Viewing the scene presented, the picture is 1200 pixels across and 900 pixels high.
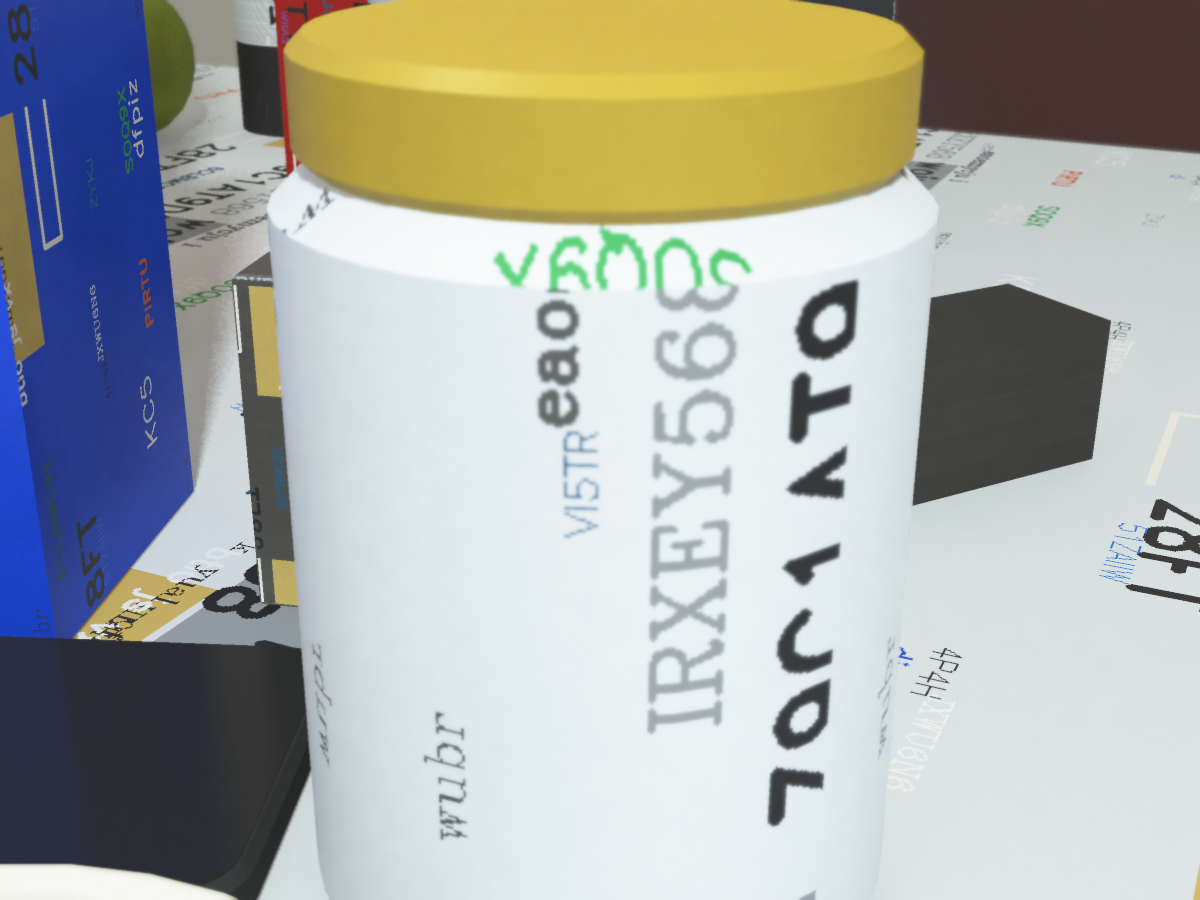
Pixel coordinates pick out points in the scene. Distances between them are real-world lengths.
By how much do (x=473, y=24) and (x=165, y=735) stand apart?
124 millimetres

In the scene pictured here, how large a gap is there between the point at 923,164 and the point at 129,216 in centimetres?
42.9

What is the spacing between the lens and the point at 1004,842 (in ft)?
0.766

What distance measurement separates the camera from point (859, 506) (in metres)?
0.177

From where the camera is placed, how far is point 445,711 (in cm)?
17.8

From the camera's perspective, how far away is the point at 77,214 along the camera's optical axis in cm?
28.1

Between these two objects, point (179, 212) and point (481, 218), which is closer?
point (481, 218)

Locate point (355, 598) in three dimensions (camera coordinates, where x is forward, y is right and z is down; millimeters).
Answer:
(181, -28, 17)

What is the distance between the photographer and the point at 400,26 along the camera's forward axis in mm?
182

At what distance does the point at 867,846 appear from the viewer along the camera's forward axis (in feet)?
0.670

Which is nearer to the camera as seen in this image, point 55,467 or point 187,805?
point 187,805

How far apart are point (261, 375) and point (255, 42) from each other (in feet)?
1.491

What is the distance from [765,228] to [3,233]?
0.483ft

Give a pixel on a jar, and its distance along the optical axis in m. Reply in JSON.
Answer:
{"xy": [601, 441], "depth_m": 0.160}

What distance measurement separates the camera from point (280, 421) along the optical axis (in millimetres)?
284

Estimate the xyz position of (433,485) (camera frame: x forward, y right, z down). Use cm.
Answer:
(16.7, -1.8, 0.4)

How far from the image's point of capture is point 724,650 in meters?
0.173
